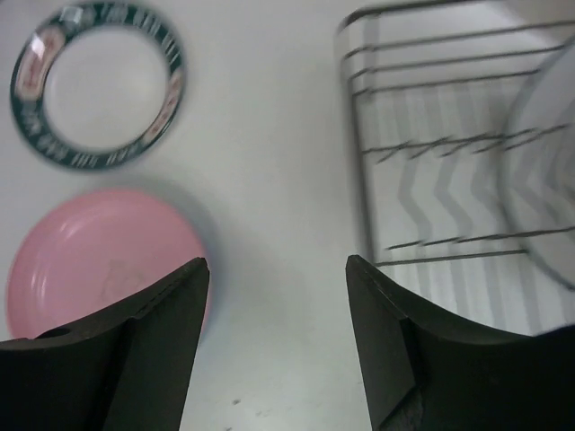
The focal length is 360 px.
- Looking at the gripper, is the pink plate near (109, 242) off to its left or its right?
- My answer: left.
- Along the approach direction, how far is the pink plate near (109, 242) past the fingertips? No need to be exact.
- About 13 cm.
